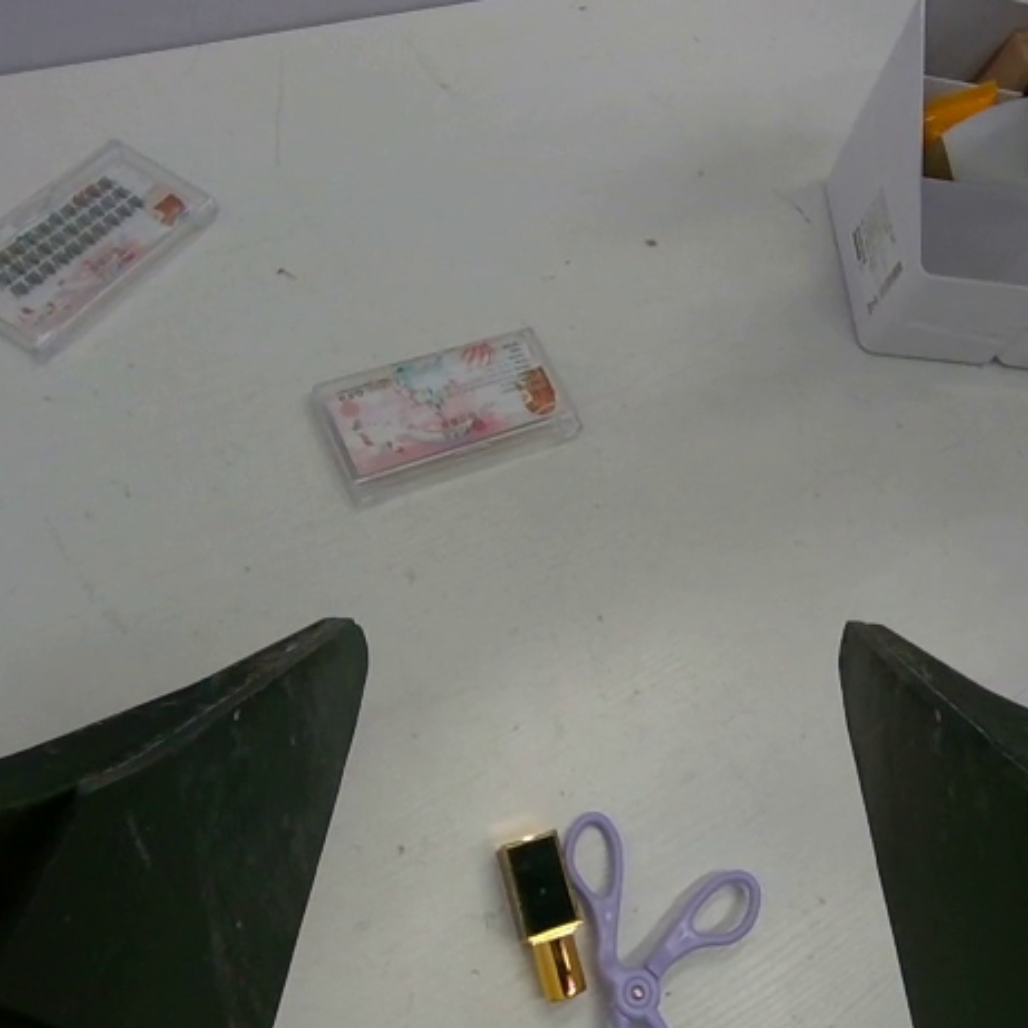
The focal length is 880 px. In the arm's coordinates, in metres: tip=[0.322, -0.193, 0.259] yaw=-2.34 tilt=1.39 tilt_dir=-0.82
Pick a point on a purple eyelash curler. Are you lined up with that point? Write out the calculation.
Purple eyelash curler: at (634, 986)
Where the gripper would land if lowered vertically: (470, 857)
Error right in the image: about 0.066 m
Error up in the image: about -0.048 m
Image right, in the arm's axes = (cos(yaw), sin(yaw)) = (cos(-2.34), sin(-2.34)) = (-0.696, -0.718)
Image up, in the arm's axes = (-sin(yaw), cos(yaw)) = (0.718, -0.696)
Move = error right * image right + error up * image up = 0.066 * (-0.696, -0.718) + (-0.048) * (0.718, -0.696) = (-0.080, -0.014) m
Goal = tip + move = (0.322, -0.193) + (-0.080, -0.014) = (0.242, -0.207) m
Distance to move = sqrt((-0.080)^2 + (-0.014)^2) = 0.081 m
Lined up (within 0.02 m)? 0.081 >= 0.02, so no
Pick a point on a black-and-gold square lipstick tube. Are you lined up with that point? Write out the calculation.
Black-and-gold square lipstick tube: at (536, 875)
Where the gripper would land if lowered vertically: (470, 857)
Error right in the image: about 0.025 m
Error up in the image: about -0.010 m
Image right, in the arm's axes = (cos(yaw), sin(yaw)) = (cos(-2.34), sin(-2.34)) = (-0.696, -0.718)
Image up, in the arm's axes = (-sin(yaw), cos(yaw)) = (0.718, -0.696)
Move = error right * image right + error up * image up = 0.025 * (-0.696, -0.718) + (-0.010) * (0.718, -0.696) = (-0.025, -0.011) m
Goal = tip + move = (0.322, -0.193) + (-0.025, -0.011) = (0.297, -0.204) m
Distance to move = sqrt((-0.025)^2 + (-0.011)^2) = 0.027 m
Lined up (within 0.02 m)? 0.027 >= 0.02, so no
